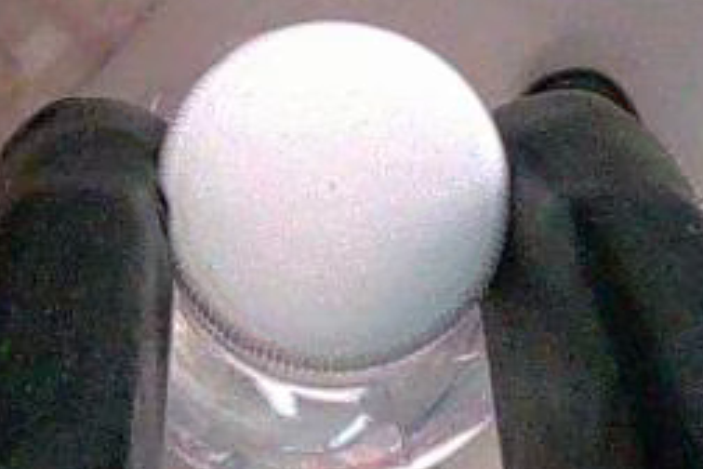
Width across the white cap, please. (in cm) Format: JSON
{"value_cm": 2.6}
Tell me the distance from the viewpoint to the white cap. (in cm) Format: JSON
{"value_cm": 8.8}
